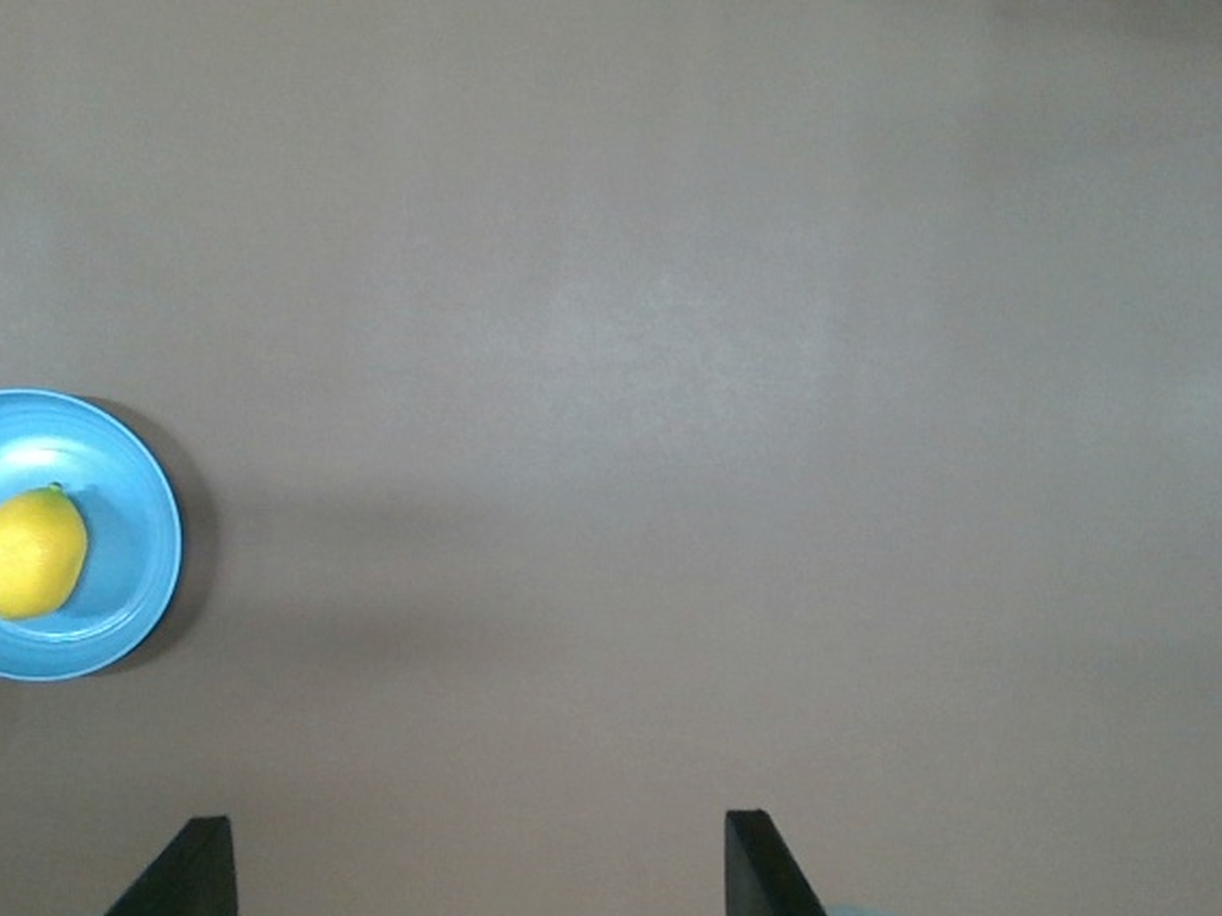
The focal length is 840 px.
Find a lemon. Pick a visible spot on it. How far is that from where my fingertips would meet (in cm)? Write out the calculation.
Where the fingertips would meet: pixel (482, 824), depth ≈ 16.4 cm
Lemon: pixel (26, 554), depth ≈ 52.1 cm
Ahead = object depth - fingertip depth = 52.1 - 16.4 = 35.7 cm
Right of the fingertips ≈ -31.1 cm
Down from the fingertips ≈ -3.8 cm
Distance = √(ahead² + right² + down²) = √(35.7² + (-31.1)² + (-3.8)²) = 47.5 cm
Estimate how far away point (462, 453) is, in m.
0.591
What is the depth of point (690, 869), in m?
0.629
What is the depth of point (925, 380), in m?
0.597
